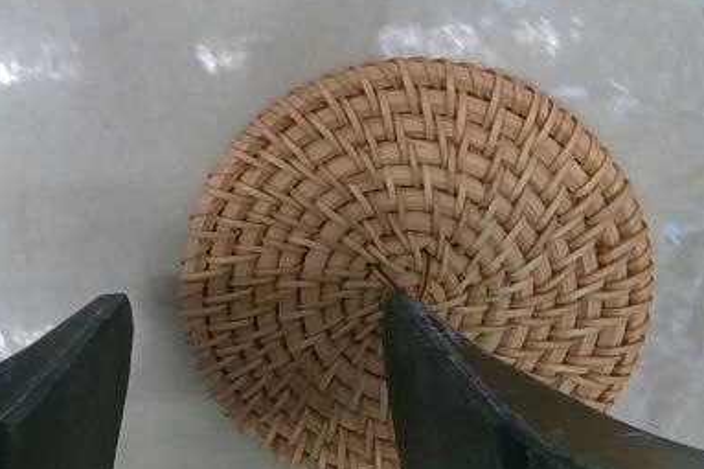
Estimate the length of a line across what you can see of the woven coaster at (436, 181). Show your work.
Physical size ≈ 9.7 cm
Edges: (203, 371), (619, 167)
Size in pixels = √((619 - 203)² + (371 - 167)²) = 463 px
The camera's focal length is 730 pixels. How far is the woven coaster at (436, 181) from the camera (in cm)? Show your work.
Depth = focal length × physical size / size in pixels = 730 × 9.7 / 463 = 15.3 cm
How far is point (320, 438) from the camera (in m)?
0.157
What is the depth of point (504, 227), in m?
0.148
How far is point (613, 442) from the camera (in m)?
0.073
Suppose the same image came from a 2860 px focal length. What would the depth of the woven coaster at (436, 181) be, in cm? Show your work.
Depth = focal length × physical size / size in pixels = 2860 × 9.7 / 463 = 59.9 cm
